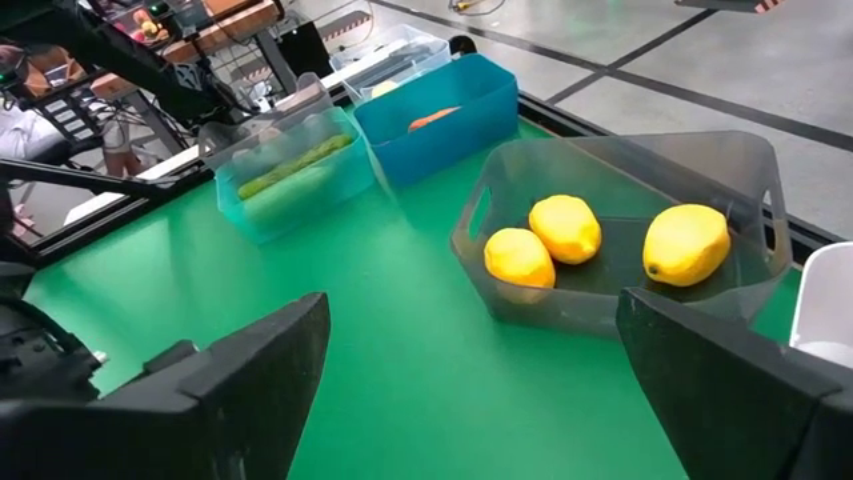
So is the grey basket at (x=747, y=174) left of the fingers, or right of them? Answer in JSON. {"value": "right"}
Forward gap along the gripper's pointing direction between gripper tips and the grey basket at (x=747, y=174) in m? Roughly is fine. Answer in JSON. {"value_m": 0.20}
